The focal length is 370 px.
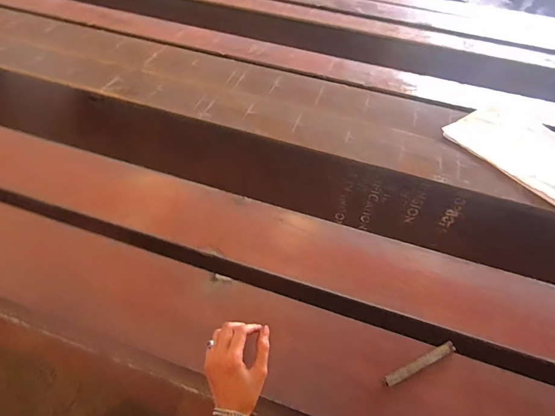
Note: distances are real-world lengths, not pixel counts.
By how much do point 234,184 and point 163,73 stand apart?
455 millimetres

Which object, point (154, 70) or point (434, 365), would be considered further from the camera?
point (154, 70)

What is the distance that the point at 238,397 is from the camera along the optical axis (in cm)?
51.1

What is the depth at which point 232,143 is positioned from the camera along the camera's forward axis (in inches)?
48.64

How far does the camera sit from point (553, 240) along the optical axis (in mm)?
1066

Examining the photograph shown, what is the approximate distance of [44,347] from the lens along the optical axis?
1341 mm

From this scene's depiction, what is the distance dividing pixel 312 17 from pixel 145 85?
0.90 m

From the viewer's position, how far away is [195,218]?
2.760ft

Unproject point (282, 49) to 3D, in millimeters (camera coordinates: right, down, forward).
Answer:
(18, -602, 1405)

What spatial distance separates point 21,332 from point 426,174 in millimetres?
1451

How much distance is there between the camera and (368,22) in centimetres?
169.3

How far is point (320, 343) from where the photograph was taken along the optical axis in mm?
656

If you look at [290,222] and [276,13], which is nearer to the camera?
[290,222]

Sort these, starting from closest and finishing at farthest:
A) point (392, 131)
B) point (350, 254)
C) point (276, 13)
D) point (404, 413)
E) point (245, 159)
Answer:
point (404, 413) < point (350, 254) < point (392, 131) < point (245, 159) < point (276, 13)

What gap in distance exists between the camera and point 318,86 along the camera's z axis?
47.92 inches

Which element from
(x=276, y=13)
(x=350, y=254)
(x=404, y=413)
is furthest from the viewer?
(x=276, y=13)

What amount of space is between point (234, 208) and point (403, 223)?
0.62 metres

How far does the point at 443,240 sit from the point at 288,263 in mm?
624

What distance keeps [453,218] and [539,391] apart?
61.3cm

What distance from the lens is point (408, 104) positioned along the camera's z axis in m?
1.22

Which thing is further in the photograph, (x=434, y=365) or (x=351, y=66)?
(x=351, y=66)

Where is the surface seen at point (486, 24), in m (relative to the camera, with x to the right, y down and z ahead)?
(1.147, -1.012, 2.113)

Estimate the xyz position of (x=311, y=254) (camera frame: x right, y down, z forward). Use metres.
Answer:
(0.074, 0.104, 0.830)
